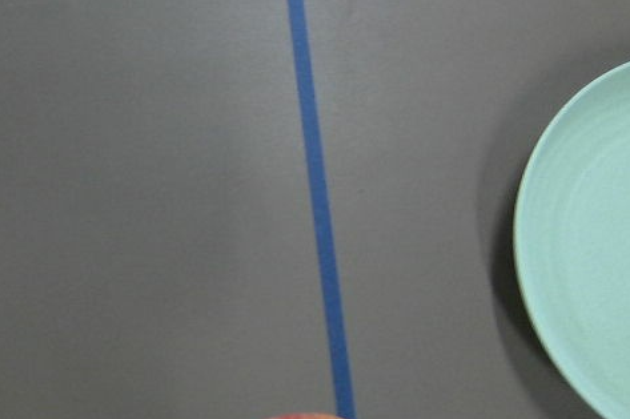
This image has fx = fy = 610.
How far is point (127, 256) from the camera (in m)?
0.358
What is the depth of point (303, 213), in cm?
36.4
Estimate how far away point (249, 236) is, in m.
0.361
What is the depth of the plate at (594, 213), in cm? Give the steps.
Real size ≈ 18.3 cm
Edge pixels: (595, 81), (595, 409)
Size in pixels = 409 − 81 = 328 px
Distance from the camera = focal length × real size ÷ size in pixels = 610 × 18.3 ÷ 328 = 34.0 cm
